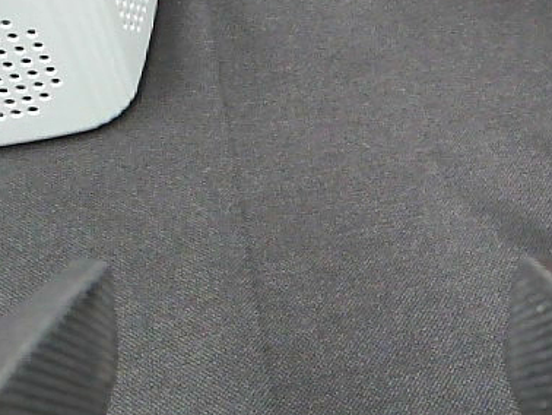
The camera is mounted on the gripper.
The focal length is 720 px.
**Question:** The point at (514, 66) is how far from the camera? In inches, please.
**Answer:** About 18.5 in.

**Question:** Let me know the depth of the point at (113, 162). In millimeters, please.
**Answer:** That's 455 mm.

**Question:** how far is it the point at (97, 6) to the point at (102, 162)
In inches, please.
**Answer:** 4.0 in

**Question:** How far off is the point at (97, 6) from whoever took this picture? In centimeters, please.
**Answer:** Maybe 40.2 cm.

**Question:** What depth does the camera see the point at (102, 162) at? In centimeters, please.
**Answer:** Its depth is about 45.5 cm.

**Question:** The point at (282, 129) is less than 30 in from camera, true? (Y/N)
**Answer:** Y

